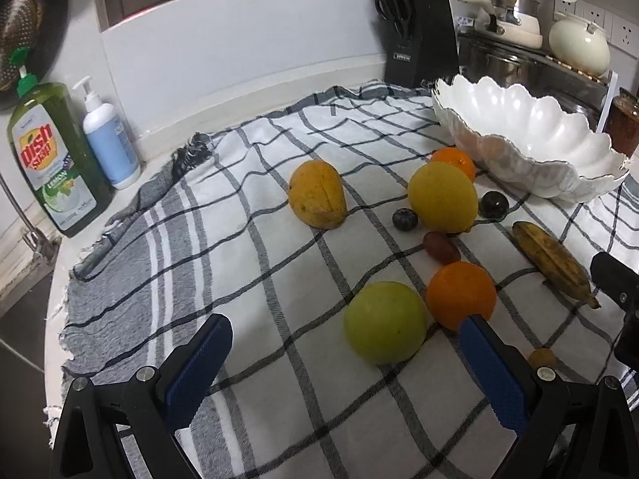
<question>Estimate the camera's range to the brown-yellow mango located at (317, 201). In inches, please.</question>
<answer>9 inches</answer>
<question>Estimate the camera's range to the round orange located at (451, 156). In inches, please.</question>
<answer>9 inches</answer>
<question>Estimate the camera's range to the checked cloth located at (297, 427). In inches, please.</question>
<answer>5 inches</answer>
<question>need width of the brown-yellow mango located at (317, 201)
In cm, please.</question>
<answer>5 centimeters</answer>
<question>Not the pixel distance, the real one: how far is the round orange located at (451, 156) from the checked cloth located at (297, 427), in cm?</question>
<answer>25 centimeters</answer>
